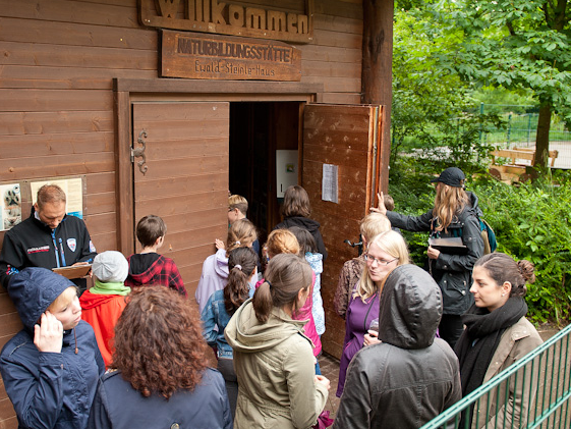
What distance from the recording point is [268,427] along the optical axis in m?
3.17

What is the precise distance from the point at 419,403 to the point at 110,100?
128 inches

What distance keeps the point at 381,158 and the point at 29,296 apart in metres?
4.89

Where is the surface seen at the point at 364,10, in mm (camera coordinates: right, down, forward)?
(813, -2108, 6993)

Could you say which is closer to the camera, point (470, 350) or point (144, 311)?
point (144, 311)

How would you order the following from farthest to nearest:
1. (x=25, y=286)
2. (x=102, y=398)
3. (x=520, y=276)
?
(x=520, y=276), (x=25, y=286), (x=102, y=398)

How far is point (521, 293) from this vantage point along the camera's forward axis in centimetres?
354

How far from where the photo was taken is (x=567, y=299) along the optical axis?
8097mm

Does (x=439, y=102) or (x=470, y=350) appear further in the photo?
(x=439, y=102)

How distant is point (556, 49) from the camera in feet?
35.0

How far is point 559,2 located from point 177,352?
38.4 ft

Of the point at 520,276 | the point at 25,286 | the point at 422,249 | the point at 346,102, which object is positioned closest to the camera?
the point at 25,286

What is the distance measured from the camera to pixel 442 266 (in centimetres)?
543

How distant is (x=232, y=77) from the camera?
576 cm

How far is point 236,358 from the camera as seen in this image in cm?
324

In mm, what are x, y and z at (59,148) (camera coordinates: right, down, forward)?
(-1608, -471, 4620)

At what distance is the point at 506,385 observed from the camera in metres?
2.66

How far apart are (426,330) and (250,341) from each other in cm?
81

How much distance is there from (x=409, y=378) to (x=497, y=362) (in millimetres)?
778

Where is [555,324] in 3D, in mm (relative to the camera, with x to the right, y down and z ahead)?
(3114, 1278, 7977)

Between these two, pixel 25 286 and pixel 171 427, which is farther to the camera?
pixel 25 286

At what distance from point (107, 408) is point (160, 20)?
3566 millimetres

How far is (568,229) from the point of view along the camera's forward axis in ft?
27.1
